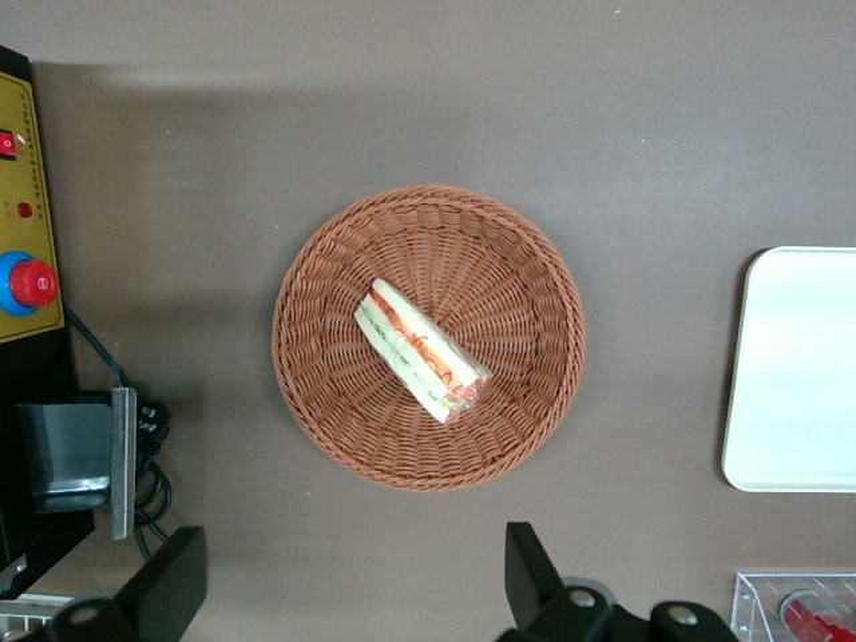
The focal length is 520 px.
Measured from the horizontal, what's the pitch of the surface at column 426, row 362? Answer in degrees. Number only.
40
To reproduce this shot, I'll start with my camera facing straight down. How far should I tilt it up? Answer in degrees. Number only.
10
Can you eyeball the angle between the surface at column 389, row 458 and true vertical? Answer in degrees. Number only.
35
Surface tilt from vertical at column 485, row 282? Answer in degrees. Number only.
84
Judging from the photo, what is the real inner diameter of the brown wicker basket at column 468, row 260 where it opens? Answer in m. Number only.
0.275
